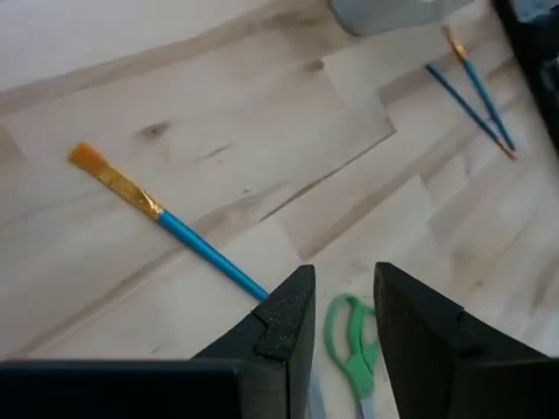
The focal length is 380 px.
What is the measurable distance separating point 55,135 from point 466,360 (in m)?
0.230

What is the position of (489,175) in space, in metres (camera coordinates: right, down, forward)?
(0.238, -0.039, 0.409)

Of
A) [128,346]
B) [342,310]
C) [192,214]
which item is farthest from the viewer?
[342,310]

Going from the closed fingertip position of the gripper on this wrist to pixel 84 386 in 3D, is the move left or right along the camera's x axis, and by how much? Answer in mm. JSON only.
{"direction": "left", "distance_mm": 38}

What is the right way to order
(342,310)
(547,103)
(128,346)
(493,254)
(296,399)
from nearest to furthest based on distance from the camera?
(296,399)
(128,346)
(342,310)
(493,254)
(547,103)

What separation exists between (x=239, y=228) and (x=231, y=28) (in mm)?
147

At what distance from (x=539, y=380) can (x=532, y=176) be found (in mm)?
516

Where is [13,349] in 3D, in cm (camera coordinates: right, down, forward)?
(-12.9, 6.8, 19.2)

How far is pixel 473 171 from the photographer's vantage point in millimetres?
395

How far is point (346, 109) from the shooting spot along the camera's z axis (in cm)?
32.1

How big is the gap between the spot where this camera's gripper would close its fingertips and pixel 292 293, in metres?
0.030

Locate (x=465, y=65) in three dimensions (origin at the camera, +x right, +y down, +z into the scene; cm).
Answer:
(21.4, -16.6, 41.8)

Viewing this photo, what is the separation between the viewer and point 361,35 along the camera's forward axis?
344 mm

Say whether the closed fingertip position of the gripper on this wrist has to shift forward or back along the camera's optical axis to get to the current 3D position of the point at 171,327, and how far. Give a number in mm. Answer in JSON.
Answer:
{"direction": "forward", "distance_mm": 119}

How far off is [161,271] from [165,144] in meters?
0.079

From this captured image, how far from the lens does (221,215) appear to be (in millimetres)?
253

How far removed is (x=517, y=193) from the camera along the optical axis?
431 mm

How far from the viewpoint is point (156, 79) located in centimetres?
24.8

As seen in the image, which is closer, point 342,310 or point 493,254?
point 342,310

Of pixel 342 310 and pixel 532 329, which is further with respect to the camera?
pixel 532 329

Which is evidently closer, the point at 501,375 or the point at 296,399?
the point at 501,375

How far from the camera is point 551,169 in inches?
19.01

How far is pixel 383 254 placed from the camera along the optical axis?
0.315 meters

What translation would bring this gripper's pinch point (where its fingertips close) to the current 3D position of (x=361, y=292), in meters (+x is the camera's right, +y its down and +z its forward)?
(0.047, 0.047, 0.189)

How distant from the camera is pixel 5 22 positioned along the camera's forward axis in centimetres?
21.4

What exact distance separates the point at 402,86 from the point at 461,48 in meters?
0.127
